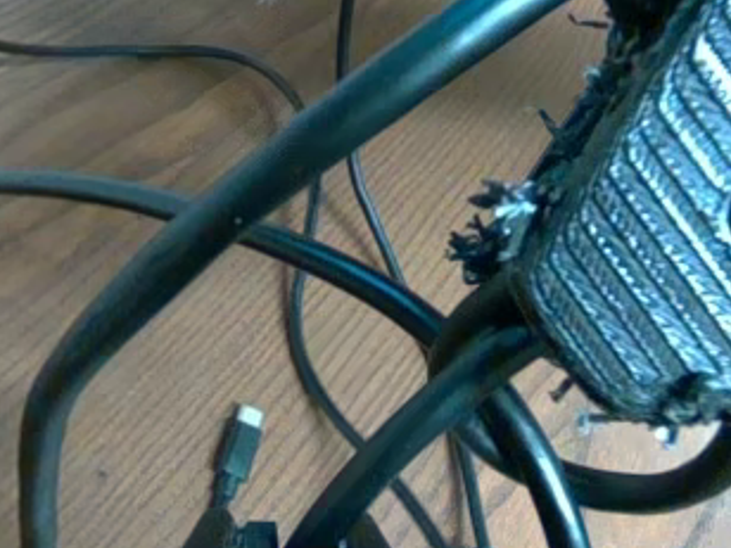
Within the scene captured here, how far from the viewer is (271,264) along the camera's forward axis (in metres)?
0.295

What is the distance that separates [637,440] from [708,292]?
10.79 inches

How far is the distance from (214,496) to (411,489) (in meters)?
0.069

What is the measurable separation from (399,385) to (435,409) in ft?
0.690

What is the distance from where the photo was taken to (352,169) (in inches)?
13.19

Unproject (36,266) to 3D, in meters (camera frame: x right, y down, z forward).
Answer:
(-0.115, -0.002, 0.259)

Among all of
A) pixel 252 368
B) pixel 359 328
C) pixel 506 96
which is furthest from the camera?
pixel 506 96

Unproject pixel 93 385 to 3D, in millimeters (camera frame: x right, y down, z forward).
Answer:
(-89, 36, 244)

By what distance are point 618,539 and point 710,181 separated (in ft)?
0.847

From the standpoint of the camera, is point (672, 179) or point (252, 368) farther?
point (252, 368)

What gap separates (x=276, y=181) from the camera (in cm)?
6.7

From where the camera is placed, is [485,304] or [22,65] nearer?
[485,304]

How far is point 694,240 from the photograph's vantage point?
57 millimetres

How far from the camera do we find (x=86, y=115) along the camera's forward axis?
301 mm

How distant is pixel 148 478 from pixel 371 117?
0.651 ft

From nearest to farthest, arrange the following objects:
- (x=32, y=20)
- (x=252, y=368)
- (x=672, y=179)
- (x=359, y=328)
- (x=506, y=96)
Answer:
(x=672, y=179) < (x=252, y=368) < (x=359, y=328) < (x=32, y=20) < (x=506, y=96)

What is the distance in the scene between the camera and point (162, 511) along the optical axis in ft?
0.757

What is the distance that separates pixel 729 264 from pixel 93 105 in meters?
0.291

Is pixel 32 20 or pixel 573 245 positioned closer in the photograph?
pixel 573 245

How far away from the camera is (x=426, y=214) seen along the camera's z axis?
1.106ft

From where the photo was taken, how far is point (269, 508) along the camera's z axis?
0.800ft

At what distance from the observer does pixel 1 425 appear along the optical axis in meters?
0.226

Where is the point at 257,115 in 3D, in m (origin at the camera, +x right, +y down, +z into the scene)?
(-0.048, -0.069, 0.334)
